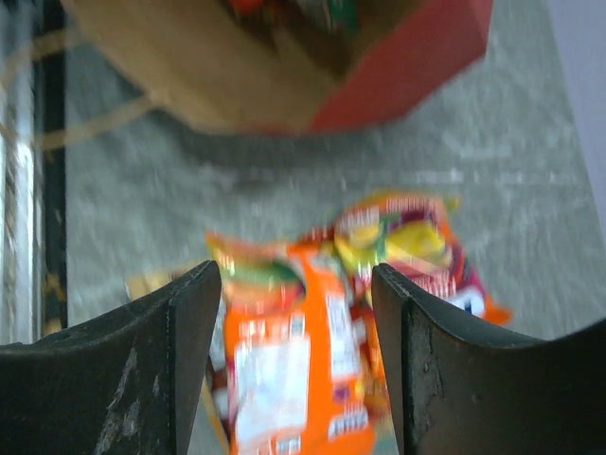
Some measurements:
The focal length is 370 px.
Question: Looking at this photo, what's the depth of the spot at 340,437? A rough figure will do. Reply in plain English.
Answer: About 11 inches.

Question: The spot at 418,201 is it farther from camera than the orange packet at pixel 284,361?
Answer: Yep.

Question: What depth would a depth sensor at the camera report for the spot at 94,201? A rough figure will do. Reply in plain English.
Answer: Roughly 12 inches from the viewpoint.

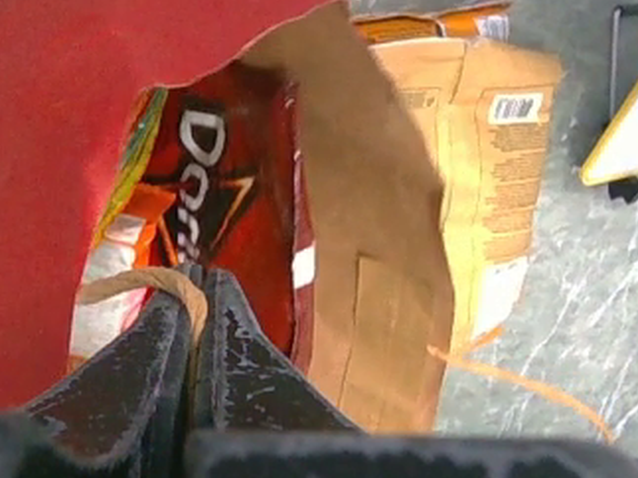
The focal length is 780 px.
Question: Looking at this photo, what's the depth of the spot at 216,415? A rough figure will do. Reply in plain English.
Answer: About 3 inches.

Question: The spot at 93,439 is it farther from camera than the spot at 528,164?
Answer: Nope.

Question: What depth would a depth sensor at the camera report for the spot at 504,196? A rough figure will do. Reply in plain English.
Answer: Roughly 23 inches from the viewpoint.

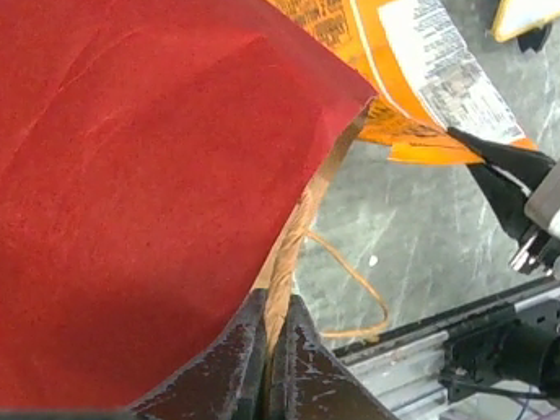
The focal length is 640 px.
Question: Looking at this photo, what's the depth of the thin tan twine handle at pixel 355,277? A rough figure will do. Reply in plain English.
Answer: About 23 inches.

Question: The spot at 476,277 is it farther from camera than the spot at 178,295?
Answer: Yep.

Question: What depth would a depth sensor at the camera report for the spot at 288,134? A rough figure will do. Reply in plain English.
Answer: Roughly 6 inches from the viewpoint.

